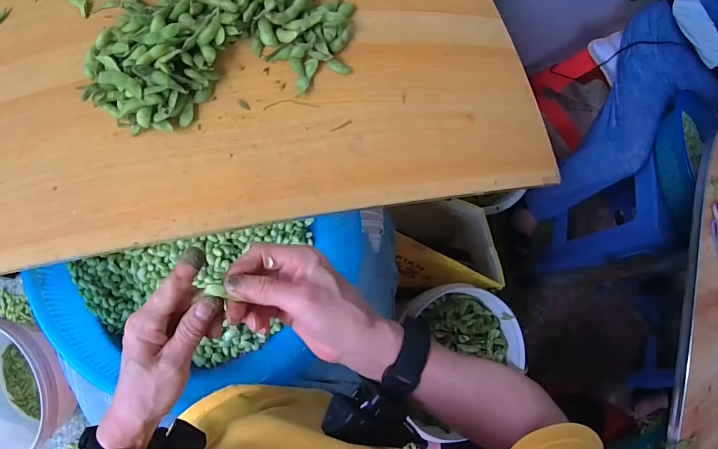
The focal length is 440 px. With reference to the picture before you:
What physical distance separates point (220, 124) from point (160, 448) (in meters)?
0.289

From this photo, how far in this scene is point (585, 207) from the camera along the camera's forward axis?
1430 millimetres

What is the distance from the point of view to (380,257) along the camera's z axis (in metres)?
0.602

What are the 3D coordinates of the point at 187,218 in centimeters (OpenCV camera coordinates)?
(-14.4, -0.7, 35.1)

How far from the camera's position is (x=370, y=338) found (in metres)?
0.306

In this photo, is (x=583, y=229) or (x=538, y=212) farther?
(x=583, y=229)

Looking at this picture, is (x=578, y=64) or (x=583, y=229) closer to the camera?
(x=578, y=64)

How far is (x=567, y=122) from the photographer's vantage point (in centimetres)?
135.1

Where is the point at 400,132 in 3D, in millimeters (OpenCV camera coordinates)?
(43, -90, 427)

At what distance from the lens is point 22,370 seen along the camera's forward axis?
0.816 meters

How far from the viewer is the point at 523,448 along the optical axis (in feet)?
0.857

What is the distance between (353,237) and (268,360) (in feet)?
0.630

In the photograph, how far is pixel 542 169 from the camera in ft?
1.538

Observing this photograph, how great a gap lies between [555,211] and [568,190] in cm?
8.8

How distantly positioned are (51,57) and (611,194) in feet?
5.477

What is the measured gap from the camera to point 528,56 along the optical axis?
4.204 ft

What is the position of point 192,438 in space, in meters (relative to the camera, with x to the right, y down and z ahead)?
(-0.135, 0.182, 0.320)

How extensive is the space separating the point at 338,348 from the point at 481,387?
119 mm

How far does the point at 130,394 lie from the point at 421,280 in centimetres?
75.7

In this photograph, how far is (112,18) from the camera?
14.06 inches
